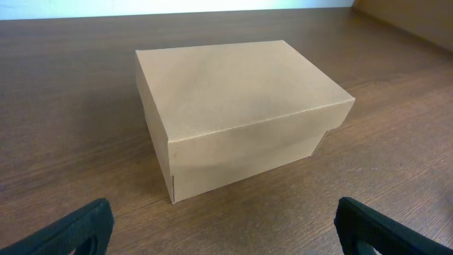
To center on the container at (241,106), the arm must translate right.
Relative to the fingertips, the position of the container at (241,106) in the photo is higher.
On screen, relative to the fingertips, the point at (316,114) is higher.
